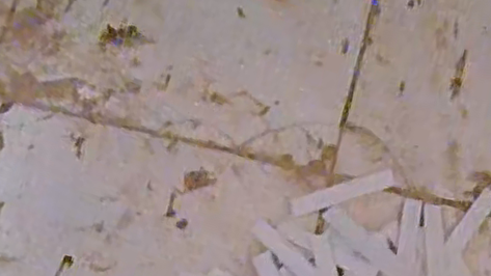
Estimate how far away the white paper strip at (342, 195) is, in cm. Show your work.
Opposite edges: (290, 209), (393, 176)
Real size: about 8.3 cm
Apparent size = sqrt((393 - 290)^2 + (209 - 176)^2) = 108 px
Focal length: about 660 px
Depth = focal length * real size / apparent size = 660 * 8.3 / 108 = 50.7 cm
